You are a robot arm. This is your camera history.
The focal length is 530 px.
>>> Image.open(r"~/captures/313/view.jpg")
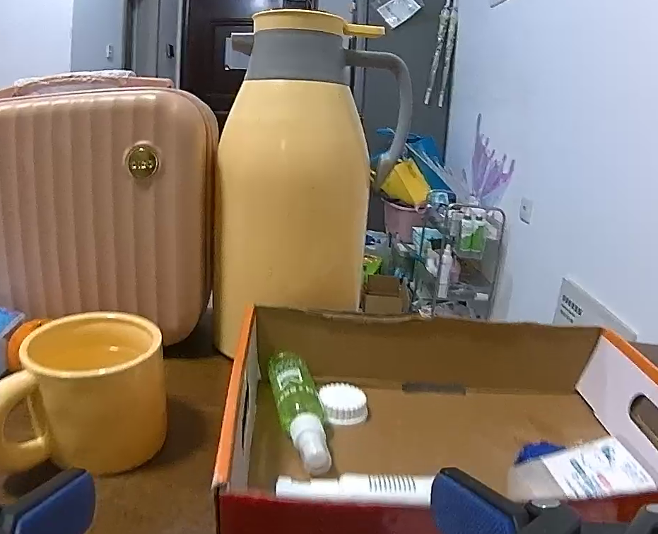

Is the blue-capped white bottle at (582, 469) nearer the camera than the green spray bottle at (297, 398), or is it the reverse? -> the blue-capped white bottle
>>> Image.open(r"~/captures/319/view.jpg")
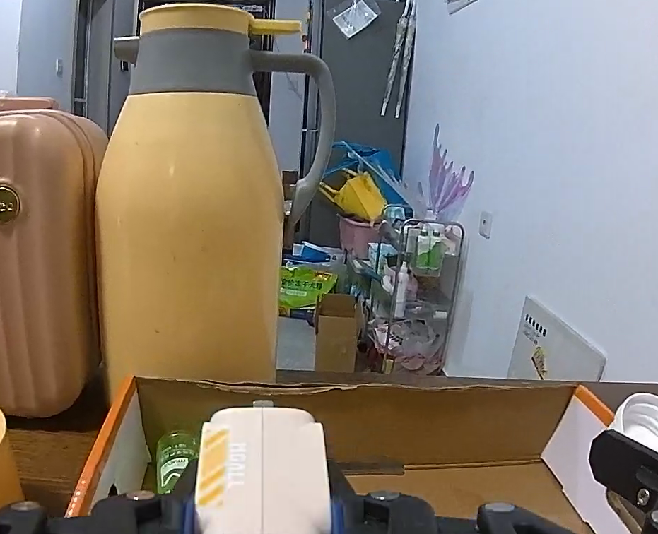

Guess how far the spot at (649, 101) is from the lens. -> 0.937 m
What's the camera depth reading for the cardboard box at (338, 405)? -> 0.340 m
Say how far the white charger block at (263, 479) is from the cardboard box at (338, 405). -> 0.232 m
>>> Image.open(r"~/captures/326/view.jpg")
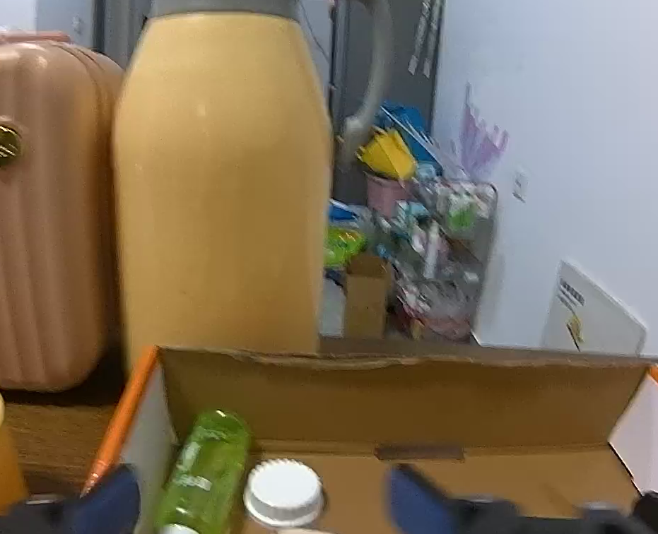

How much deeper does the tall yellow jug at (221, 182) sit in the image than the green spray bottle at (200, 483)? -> 0.052 m
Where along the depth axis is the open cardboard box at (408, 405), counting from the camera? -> 0.300 m
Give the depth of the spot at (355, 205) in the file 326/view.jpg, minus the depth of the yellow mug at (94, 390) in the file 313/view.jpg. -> 2.646 m
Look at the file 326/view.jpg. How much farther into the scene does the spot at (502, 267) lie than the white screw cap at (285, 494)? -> 1.577 m
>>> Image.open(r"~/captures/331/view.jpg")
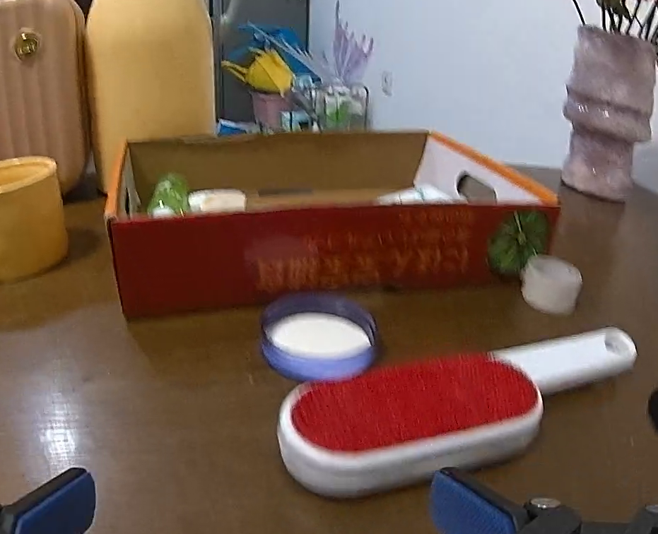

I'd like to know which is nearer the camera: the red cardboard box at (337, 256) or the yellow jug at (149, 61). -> the red cardboard box
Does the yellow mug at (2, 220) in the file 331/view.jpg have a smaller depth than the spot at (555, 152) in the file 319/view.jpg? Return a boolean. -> true
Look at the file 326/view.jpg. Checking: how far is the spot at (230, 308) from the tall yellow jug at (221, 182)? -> 0.074 m
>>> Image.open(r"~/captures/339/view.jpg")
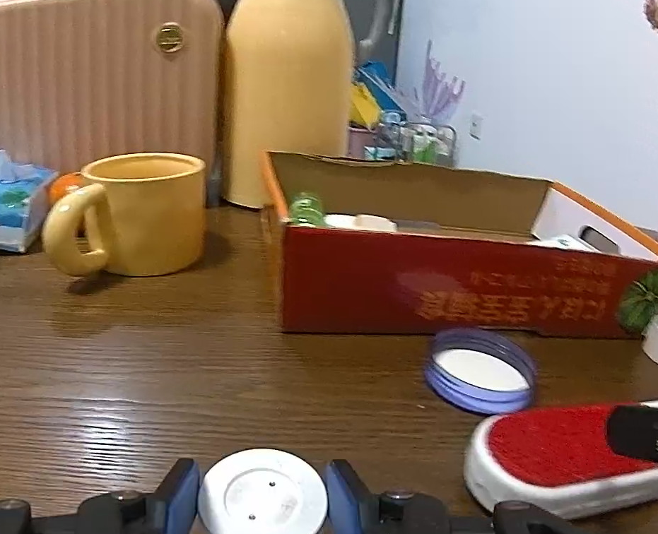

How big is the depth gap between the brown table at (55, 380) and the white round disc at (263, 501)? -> 0.120 m
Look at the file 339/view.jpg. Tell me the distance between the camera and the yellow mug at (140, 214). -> 0.359 m
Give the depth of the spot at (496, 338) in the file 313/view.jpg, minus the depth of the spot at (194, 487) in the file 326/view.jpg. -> 0.210 m
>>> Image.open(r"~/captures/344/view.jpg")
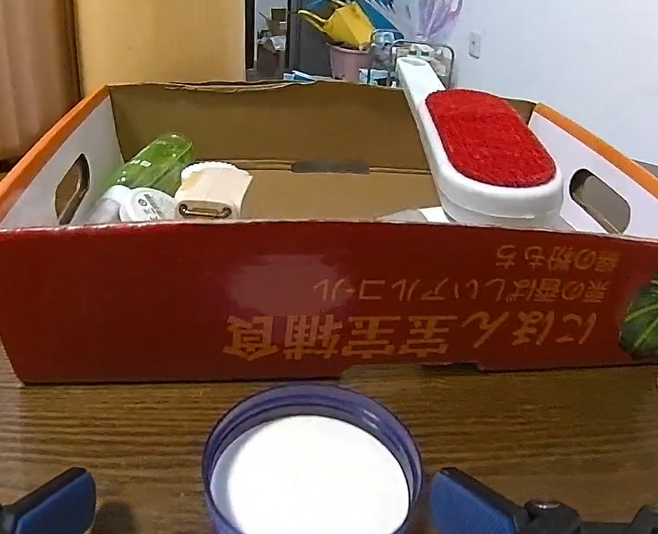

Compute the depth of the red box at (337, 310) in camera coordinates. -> 0.182 m
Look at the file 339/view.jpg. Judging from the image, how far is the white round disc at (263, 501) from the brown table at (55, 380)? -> 0.178 m
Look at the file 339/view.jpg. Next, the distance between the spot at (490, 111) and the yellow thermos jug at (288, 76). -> 1.519 m
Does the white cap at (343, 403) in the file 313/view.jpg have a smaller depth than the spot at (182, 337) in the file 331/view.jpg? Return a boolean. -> false
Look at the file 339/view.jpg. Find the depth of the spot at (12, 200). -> 0.383 m
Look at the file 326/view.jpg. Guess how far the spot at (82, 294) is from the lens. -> 0.297 m
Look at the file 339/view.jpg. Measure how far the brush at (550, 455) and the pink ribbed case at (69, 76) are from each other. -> 0.507 m
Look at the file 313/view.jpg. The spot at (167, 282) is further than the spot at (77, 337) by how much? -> 0.088 m
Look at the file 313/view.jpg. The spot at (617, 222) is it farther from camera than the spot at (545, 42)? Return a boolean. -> false
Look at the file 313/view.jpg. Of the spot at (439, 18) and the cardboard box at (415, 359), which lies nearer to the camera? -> the cardboard box at (415, 359)
